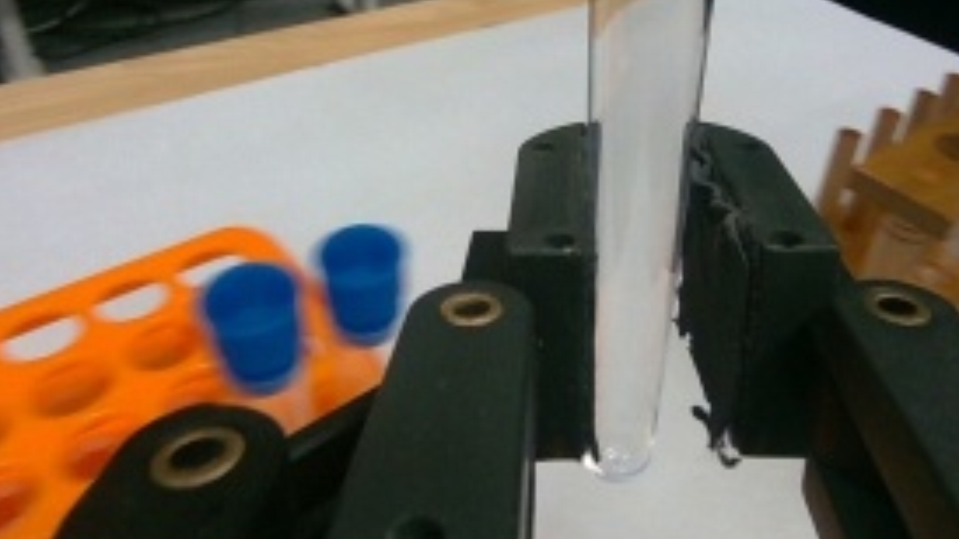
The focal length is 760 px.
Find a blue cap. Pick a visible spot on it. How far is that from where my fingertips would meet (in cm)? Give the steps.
Where the fingertips would meet: pixel (632, 216), depth: about 11.4 cm
Blue cap: pixel (250, 299), depth: about 12.5 cm
Ahead = object depth - fingertip depth = 12.5 - 11.4 = 1.1 cm
Right of the fingertips: about -6.2 cm
Down from the fingertips: about 1.5 cm
Total distance = sqrt(ahead^2 + right^2 + down^2) = sqrt(1.1^2 + (-6.2)^2 + 1.5^2) = 6.5 cm
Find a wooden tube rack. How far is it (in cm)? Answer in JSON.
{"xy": [946, 194], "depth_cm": 23.5}
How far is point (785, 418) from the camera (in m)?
0.082
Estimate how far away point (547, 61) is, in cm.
47.5
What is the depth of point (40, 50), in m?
1.630
